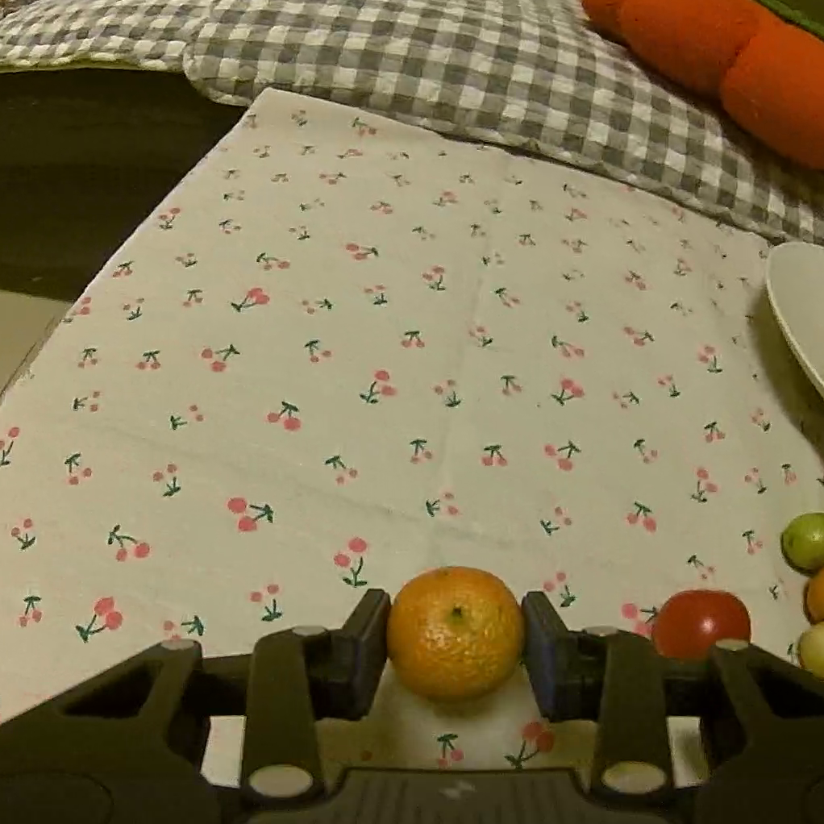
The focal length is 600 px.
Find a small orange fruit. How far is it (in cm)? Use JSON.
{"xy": [453, 621], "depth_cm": 13.6}
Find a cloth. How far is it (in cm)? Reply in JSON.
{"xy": [376, 351], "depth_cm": 26.2}
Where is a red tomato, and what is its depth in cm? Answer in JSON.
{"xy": [690, 621], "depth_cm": 19.6}
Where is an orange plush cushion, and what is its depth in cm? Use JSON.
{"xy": [820, 104], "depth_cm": 33.2}
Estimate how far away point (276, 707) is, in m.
0.078
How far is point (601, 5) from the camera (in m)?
0.407
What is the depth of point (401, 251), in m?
0.304
